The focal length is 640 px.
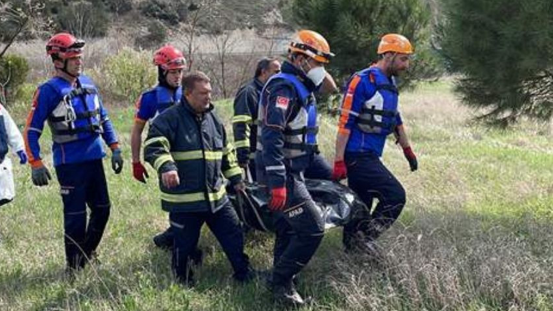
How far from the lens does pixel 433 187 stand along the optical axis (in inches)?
334

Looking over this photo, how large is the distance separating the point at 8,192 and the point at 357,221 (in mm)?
3569

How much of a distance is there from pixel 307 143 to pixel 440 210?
2.80 m

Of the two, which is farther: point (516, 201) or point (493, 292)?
point (516, 201)

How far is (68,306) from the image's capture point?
4.37 meters

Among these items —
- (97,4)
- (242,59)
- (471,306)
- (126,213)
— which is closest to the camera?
(471,306)

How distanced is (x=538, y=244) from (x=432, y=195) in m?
2.42

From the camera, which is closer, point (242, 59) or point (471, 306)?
point (471, 306)

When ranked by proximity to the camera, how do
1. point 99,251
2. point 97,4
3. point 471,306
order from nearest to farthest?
1. point 471,306
2. point 99,251
3. point 97,4

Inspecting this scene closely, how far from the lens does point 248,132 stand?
6.12 m

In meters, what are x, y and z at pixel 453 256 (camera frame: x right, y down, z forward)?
(1.37, 0.78, 4.96)

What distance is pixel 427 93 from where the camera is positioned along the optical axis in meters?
23.6

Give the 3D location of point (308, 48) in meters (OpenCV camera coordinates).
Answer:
(0.23, -0.76, 4.57)

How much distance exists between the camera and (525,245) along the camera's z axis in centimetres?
535

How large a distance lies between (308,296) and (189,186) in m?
1.20

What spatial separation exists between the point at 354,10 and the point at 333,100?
7.18 feet

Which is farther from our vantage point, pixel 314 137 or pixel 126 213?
pixel 126 213

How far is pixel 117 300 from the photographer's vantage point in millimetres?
4625

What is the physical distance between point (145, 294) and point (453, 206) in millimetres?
4010

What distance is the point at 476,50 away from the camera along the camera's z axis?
19.9ft

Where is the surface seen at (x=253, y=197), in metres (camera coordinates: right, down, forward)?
(-0.18, 0.33, 5.08)

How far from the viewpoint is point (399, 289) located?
15.0ft

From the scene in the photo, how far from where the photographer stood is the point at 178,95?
19.9 feet
